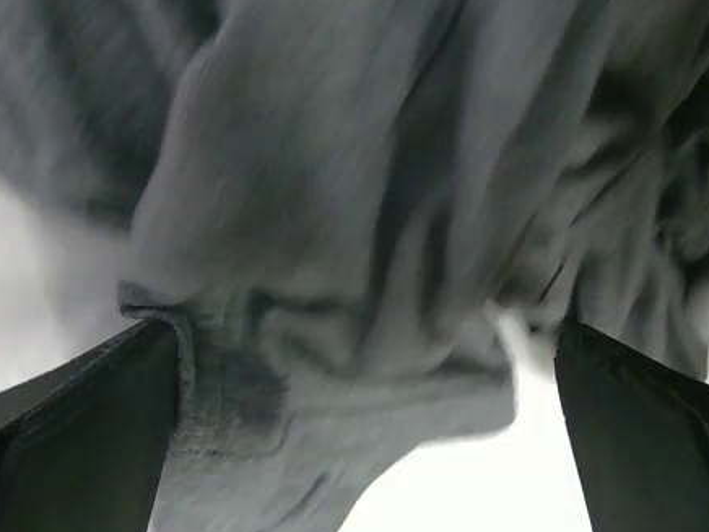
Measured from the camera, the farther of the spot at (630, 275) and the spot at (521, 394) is the spot at (521, 394).
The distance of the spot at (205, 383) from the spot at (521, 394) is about 133 mm.
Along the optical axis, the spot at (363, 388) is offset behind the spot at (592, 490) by 51 mm.
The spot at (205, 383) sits 158 mm from the camera.
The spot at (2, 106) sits 141 mm from the camera.
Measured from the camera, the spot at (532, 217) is 160 mm away.
